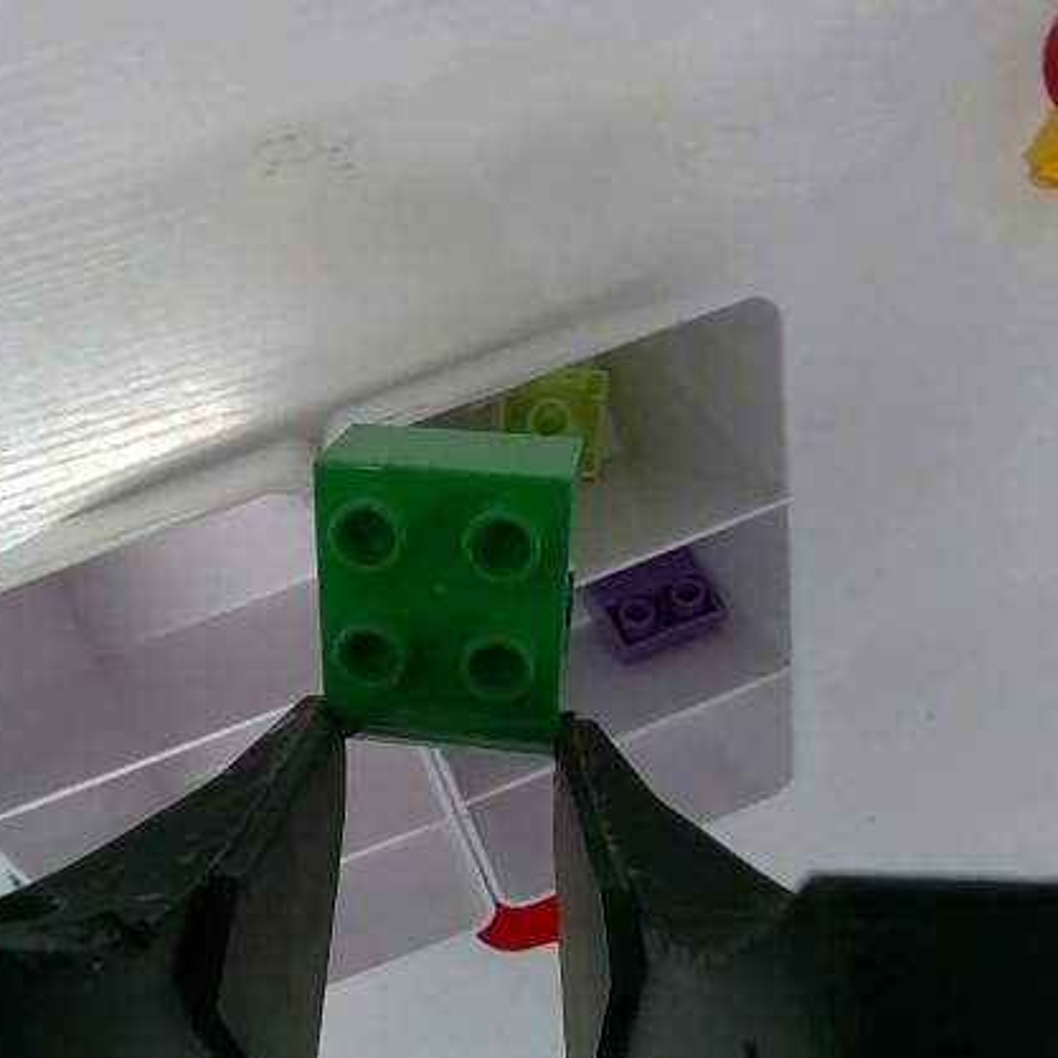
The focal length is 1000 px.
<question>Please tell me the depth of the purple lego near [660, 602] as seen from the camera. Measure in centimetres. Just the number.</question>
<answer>29.2</answer>
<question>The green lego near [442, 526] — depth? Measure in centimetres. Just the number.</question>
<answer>12.1</answer>
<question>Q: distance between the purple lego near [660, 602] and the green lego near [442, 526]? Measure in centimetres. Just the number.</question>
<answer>18.0</answer>
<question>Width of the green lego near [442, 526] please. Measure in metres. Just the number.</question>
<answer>0.031</answer>
